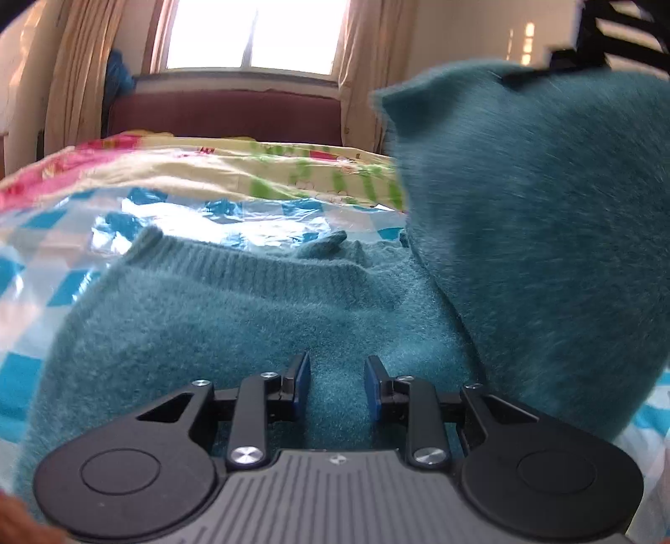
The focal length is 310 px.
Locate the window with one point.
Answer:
(251, 33)

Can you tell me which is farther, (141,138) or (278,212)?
(141,138)

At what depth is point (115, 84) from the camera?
1245mm

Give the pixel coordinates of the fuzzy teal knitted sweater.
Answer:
[251,317]

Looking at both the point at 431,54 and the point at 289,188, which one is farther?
the point at 431,54

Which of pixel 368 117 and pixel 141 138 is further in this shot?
pixel 368 117

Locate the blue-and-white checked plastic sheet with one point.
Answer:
(50, 268)

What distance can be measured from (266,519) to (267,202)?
16.71 inches

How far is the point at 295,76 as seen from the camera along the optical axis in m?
1.705

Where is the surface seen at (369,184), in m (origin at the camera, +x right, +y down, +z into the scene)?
(0.060, -0.199, 0.552)

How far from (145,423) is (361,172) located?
0.573 metres

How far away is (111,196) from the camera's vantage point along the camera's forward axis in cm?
30.7

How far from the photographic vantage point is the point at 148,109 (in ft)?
4.632

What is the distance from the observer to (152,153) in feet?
2.173

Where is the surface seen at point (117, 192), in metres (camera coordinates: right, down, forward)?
(-0.288, -0.132, 0.320)

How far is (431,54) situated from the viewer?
1669mm

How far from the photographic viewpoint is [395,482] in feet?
0.172

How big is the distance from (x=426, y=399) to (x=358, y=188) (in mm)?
510

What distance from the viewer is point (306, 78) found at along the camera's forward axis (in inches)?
67.82

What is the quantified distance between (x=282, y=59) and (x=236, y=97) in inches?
19.40
